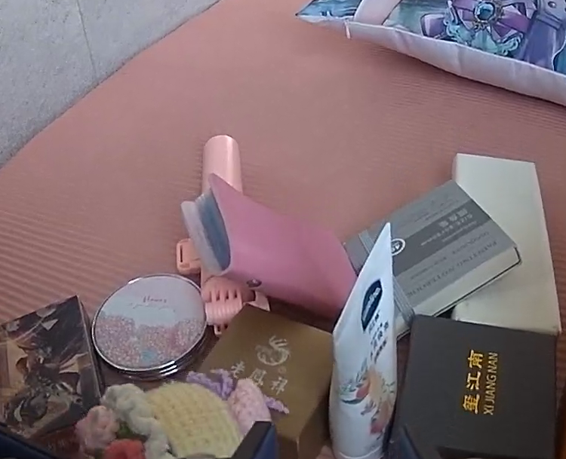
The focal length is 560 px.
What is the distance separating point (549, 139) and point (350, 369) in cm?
35.3

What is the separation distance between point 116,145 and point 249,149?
12.6cm

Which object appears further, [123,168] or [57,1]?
[57,1]

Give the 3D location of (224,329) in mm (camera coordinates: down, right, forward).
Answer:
(51, -30, 287)

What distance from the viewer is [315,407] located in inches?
9.24

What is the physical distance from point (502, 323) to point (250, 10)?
1.890 feet

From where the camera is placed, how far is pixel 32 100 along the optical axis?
51.9 centimetres

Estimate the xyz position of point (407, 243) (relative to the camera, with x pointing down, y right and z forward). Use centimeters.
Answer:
(0.7, 7.2, 32.3)

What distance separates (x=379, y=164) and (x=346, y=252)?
0.370 ft

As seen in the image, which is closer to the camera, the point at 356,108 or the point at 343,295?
the point at 343,295

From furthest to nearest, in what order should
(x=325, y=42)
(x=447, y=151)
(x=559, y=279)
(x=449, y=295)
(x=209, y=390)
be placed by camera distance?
(x=325, y=42) → (x=447, y=151) → (x=559, y=279) → (x=449, y=295) → (x=209, y=390)

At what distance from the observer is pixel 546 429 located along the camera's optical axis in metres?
0.221

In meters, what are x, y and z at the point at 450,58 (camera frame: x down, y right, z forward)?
(-0.160, 0.148, 0.485)

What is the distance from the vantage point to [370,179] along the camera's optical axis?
419mm

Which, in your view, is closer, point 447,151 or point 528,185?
point 528,185

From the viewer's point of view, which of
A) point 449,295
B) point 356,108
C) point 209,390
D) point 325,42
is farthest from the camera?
point 325,42

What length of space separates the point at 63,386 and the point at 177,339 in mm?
69

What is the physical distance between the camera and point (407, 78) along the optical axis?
0.538 meters

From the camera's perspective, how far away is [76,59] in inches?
22.13

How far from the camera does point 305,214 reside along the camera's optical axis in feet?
1.299

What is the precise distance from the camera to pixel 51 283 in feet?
1.208

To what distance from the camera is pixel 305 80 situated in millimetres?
547

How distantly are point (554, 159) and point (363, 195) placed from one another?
171 millimetres
